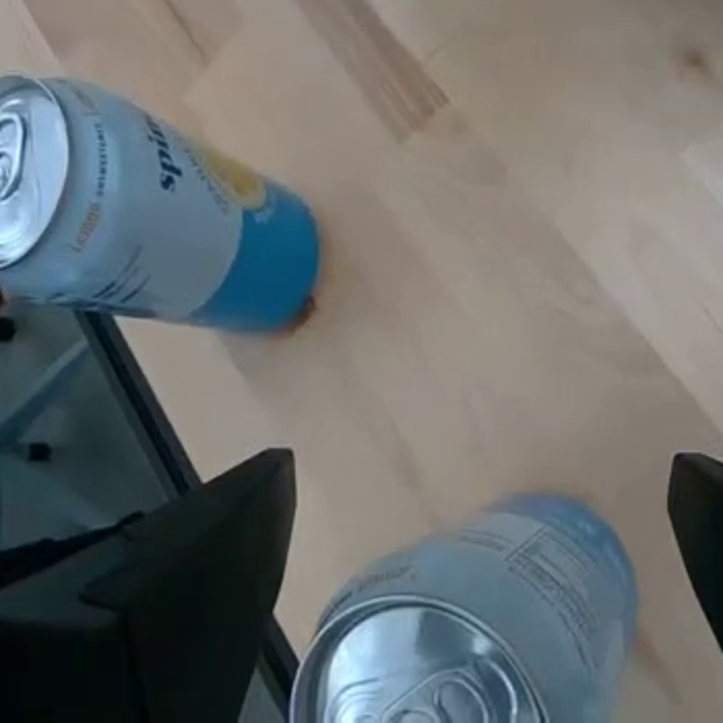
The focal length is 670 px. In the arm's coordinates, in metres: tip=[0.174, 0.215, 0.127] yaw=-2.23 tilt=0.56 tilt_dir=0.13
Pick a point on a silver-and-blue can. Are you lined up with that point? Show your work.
Silver-and-blue can: at (469, 624)
Spot straight below the gripper: (612, 415)
Gap right in the picture ≈ -0.008 m
Gap up in the picture ≈ -0.032 m
Picture right, in the arm's axes = (cos(yaw), sin(yaw)) = (cos(-2.23), sin(-2.23)) = (-0.612, -0.790)
Picture up, in the arm's axes = (-sin(yaw), cos(yaw)) = (0.790, -0.612)
Move = gap right × picture right + gap up × picture up = -0.008 × (-0.612, -0.790) + (-0.032) × (0.790, -0.612) = (-0.020, 0.026) m
Target = tip + move = (0.174, 0.215) + (-0.020, 0.026) = (0.154, 0.241) m
Distance to move = √((-0.020)² + 0.026²) = 0.033 m
Lined up (within 0.02 m)? 0.033 ≥ 0.02, so no
